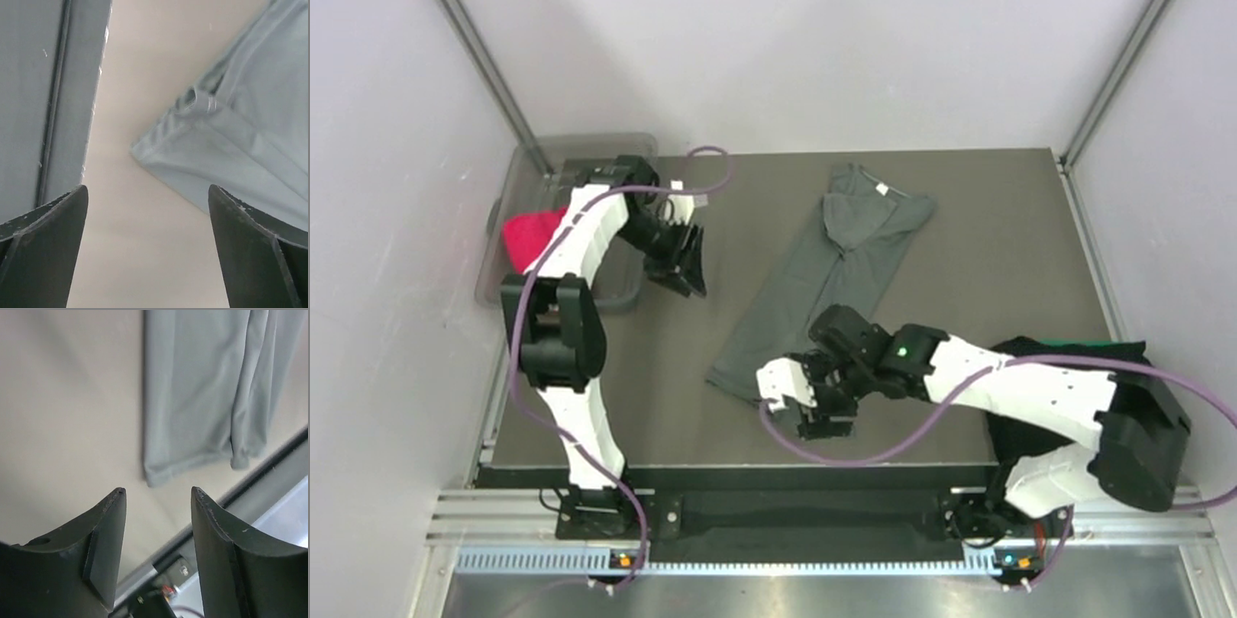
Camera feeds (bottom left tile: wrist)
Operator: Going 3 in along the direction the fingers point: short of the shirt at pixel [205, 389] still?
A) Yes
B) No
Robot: A
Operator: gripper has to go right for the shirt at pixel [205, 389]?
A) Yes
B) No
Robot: A
